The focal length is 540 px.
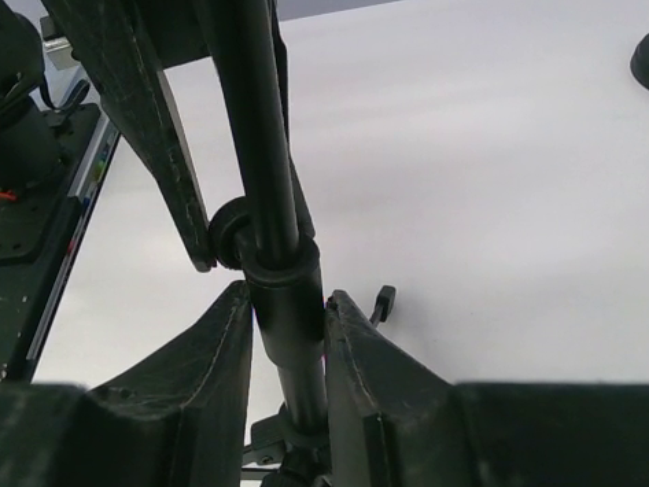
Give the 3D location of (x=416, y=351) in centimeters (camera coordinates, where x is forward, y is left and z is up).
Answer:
(29.1, -4.9, -5.8)

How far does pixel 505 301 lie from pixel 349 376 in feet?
0.79

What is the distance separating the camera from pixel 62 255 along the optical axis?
38.7cm

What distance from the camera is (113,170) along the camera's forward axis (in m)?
0.44

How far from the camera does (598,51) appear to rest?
455mm

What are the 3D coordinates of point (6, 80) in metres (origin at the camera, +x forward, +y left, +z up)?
(0.359, 0.222, 0.114)

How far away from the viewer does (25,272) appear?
37.1 centimetres

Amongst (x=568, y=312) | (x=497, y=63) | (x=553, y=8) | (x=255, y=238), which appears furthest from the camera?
(x=553, y=8)

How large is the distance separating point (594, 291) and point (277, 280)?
0.24 meters

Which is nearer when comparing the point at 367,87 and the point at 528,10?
the point at 367,87

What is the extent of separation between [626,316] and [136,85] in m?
0.27

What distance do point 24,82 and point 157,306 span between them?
0.19 m

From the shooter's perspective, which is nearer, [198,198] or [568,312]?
[198,198]

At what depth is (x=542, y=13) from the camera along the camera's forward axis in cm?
51.1

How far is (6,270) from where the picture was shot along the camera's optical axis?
37.4cm

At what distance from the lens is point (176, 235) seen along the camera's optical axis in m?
0.38

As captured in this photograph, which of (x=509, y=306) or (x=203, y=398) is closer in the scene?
(x=203, y=398)

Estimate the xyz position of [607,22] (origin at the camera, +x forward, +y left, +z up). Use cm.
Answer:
(48.3, -25.2, 19.7)

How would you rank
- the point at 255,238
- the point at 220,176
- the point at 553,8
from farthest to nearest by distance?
1. the point at 553,8
2. the point at 220,176
3. the point at 255,238

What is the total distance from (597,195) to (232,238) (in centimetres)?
28.6

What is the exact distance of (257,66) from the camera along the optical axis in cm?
9.0

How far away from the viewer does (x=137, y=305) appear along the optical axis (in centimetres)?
33.9

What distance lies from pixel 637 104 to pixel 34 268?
0.45 m
